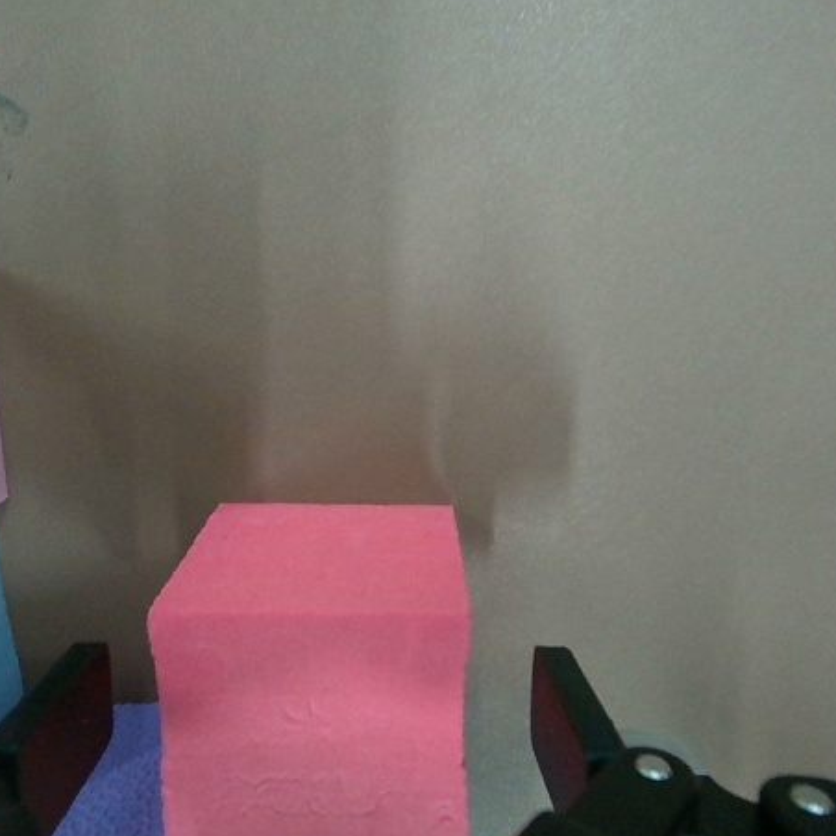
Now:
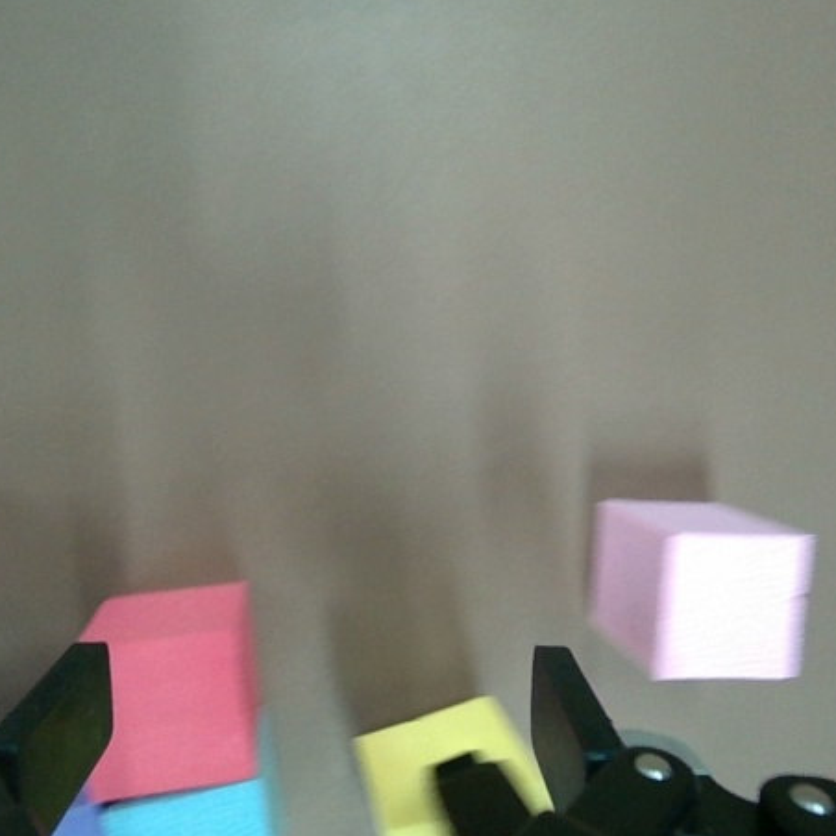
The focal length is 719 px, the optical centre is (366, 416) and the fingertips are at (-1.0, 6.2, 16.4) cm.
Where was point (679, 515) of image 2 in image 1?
out of view
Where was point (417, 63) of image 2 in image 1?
out of view
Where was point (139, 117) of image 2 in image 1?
out of view
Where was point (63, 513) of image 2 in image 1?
[161, 349]
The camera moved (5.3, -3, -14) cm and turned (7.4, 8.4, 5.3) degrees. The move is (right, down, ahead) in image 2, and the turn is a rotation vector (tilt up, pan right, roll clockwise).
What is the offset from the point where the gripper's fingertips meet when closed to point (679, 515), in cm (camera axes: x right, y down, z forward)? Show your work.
In image 1: out of view, so can't triangulate
Depth by eye ≈ 32.4 cm
Right of the camera = (x - centre x) · depth / focal length = (679 - 366) · 32.4 / 719 = 14.1 cm
Down from the camera = (y - centre y) · depth / focal length = (515 - 416) · 32.4 / 719 = 4.5 cm
Offset = (right, down, depth) - fingertips = (14.1, 4.5, 32.4) - (-1.0, 6.2, 16.4) = (15.1, -1.7, 16.0) cm
If I closed now, would that point be between the fingertips? no
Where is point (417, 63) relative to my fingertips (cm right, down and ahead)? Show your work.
In image 1: out of view, so can't triangulate
Depth by eye ≈ 31.5 cm
Right of the camera = (x - centre x) · depth / focal length = (417 - 366) · 31.5 / 719 = 2.2 cm
Down from the camera = (y - centre y) · depth / focal length = (63 - 416) · 31.5 / 719 = -15.5 cm
Offset = (right, down, depth) - fingertips = (2.2, -15.5, 31.5) - (-1.0, 6.2, 16.4) = (3.2, -21.7, 15.1) cm
If I closed now, would that point be between the fingertips? no
